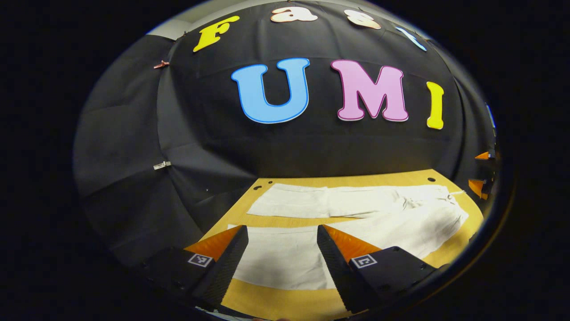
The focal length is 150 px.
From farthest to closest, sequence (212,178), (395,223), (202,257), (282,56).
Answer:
(212,178)
(282,56)
(395,223)
(202,257)

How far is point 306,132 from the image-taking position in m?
0.540

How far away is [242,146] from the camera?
2.072 ft

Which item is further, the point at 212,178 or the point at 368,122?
the point at 212,178

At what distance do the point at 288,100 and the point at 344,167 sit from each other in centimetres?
39.5

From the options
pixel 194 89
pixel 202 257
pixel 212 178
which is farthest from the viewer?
pixel 212 178

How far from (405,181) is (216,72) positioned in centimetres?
102.3

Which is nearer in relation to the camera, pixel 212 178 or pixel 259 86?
pixel 259 86

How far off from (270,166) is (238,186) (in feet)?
0.835

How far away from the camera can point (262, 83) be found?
1.520ft

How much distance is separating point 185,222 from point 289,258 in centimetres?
62.9

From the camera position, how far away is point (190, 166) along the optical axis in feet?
2.075

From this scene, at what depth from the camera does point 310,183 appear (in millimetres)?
645

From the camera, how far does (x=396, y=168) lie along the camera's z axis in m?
0.512

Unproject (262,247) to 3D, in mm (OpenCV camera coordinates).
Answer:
(-60, 248, 311)

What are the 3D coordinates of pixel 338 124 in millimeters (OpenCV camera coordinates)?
(203, -169, 492)

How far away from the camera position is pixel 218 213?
71.9 centimetres

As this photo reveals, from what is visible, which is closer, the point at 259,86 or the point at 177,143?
the point at 259,86

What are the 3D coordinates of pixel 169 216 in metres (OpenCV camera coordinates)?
(-0.581, 0.305, 0.494)

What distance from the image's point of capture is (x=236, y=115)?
548 mm

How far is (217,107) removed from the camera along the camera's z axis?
0.542 meters

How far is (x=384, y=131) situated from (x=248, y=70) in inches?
24.11

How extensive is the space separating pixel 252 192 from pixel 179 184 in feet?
1.353
